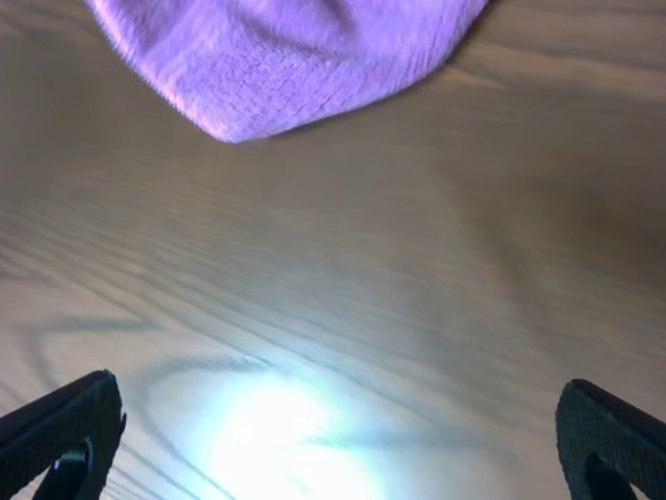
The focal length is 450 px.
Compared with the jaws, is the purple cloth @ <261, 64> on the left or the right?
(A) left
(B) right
(A) left
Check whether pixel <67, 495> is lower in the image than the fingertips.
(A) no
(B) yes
(B) yes
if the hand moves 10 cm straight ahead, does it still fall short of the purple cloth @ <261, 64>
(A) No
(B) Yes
(B) Yes
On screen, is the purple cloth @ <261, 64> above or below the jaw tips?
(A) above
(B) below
(A) above
